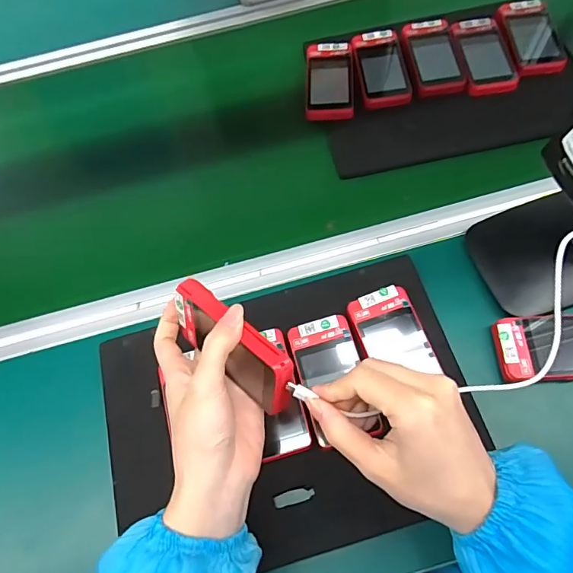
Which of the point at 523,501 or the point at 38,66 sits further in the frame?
the point at 38,66

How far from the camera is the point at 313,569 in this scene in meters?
0.394

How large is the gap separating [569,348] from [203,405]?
1.255 feet

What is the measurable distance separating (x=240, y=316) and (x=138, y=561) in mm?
173

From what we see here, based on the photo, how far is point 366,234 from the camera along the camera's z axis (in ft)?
1.748

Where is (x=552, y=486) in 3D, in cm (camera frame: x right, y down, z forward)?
(17.0, 12.8, 27.7)

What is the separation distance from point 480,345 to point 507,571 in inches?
8.62

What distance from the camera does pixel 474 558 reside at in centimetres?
28.3

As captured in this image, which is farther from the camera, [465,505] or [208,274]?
[208,274]

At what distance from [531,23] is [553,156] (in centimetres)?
39.9

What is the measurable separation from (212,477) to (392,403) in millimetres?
129

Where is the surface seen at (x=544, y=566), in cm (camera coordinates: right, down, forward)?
(15.1, 16.4, 25.4)

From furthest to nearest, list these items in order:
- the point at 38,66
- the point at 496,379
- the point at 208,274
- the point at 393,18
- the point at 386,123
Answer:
the point at 393,18 > the point at 38,66 > the point at 386,123 > the point at 208,274 > the point at 496,379

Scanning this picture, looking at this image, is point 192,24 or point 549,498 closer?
point 549,498

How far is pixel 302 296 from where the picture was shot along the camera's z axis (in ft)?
1.587

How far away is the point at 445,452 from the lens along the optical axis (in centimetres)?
26.8

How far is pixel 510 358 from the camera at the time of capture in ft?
1.386

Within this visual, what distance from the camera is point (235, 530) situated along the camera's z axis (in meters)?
0.308

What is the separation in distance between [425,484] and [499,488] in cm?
5.1

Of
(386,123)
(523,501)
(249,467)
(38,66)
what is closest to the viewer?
(523,501)

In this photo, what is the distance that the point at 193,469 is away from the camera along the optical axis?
0.961 feet

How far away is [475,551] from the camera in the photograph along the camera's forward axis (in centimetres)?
28.3

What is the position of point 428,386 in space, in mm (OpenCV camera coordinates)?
(90, 63, 278)
